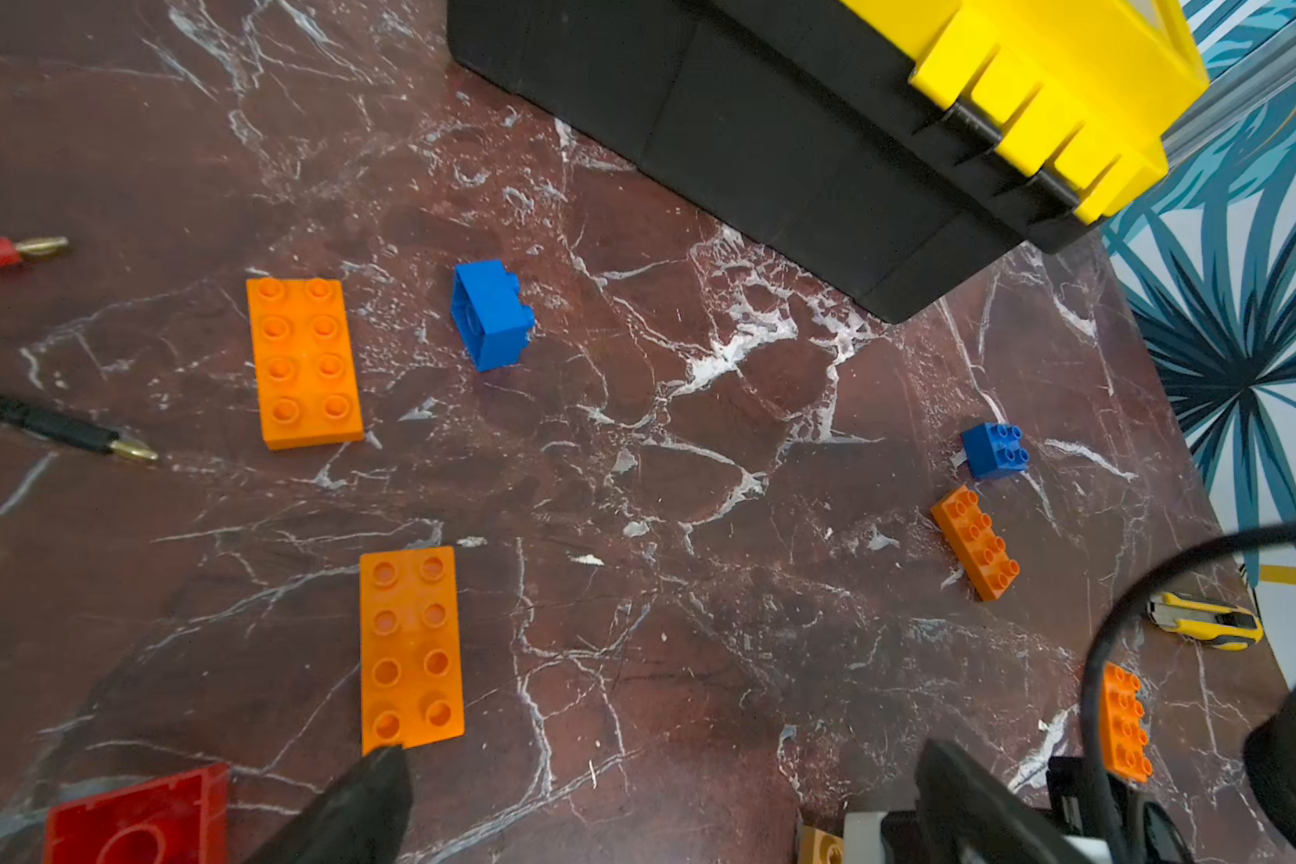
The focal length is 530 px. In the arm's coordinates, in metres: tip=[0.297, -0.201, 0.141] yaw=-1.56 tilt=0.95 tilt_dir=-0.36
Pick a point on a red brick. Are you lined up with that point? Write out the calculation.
Red brick: pixel (132, 847)
Spot straight below the gripper: (509, 732)
Offset right in the image ≈ -0.100 m
Offset up in the image ≈ -0.024 m
Image right, in the arm's axes = (cos(yaw), sin(yaw)) = (cos(-1.56), sin(-1.56)) = (0.011, -1.000)
Image up, in the arm's axes = (-sin(yaw), cos(yaw)) = (1.000, 0.011)
Move = offset right × image right + offset up × image up = -0.100 × (0.011, -1.000) + (-0.024) × (1.000, 0.011) = (-0.025, 0.100) m
New position = tip + move = (0.297, -0.201) + (-0.025, 0.100) = (0.272, -0.101) m
Distance to move = √((-0.025)² + 0.100²) = 0.103 m
Lined up (within 0.02 m)? 0.103 ≥ 0.02, so no
